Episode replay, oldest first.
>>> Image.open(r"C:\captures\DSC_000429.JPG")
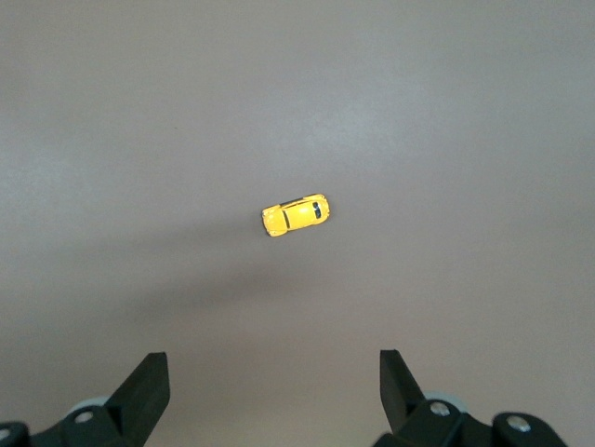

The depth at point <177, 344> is 61.4cm.
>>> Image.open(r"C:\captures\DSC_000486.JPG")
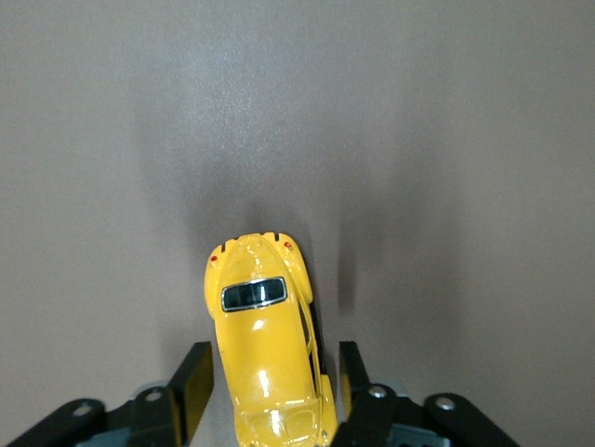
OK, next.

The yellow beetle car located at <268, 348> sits 15.0cm from the camera.
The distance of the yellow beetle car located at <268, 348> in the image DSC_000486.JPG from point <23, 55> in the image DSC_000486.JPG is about 16.9cm.
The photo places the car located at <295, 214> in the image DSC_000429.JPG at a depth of 56.1cm.
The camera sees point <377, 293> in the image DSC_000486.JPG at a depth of 17.7cm.
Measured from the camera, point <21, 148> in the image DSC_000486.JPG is 16.5cm away.
